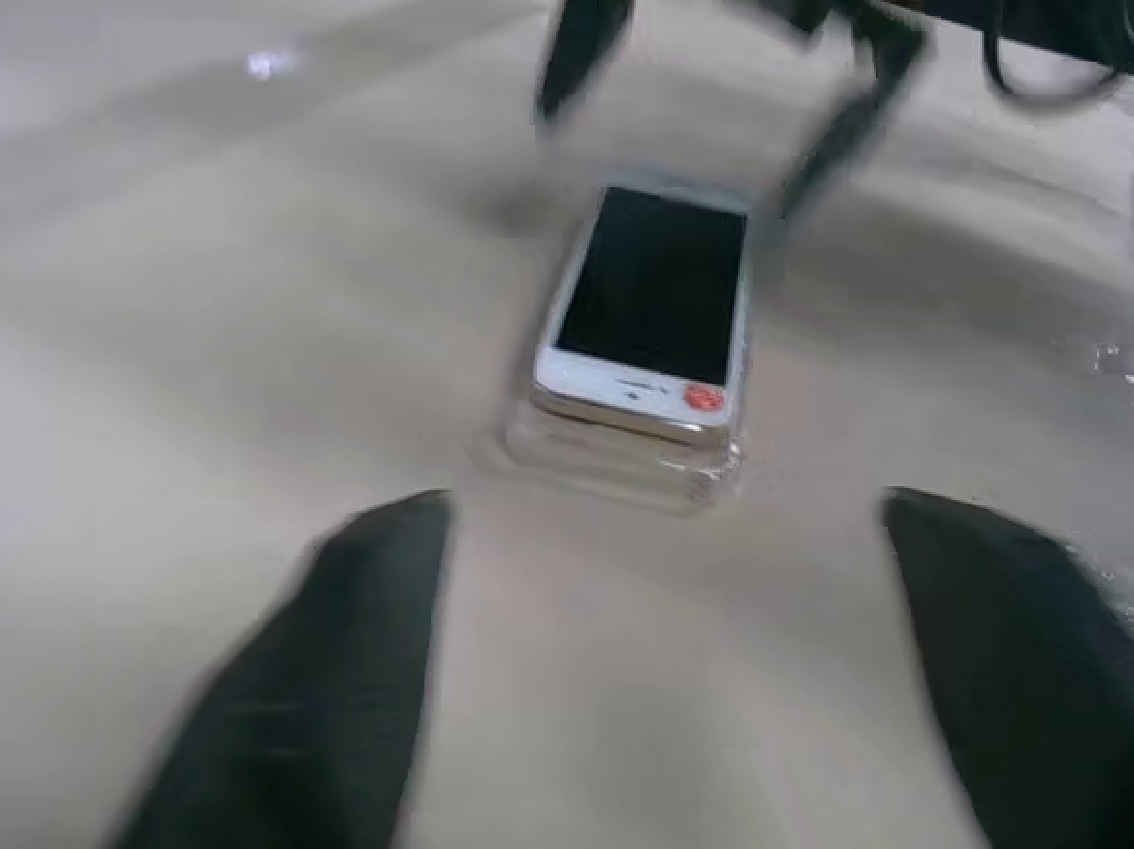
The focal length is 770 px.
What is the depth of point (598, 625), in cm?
15.6
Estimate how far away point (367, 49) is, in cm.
36.6
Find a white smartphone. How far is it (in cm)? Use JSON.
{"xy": [643, 340], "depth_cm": 22.3}
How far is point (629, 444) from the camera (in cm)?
20.1
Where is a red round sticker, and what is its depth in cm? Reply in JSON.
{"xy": [703, 399], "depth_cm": 21.3}
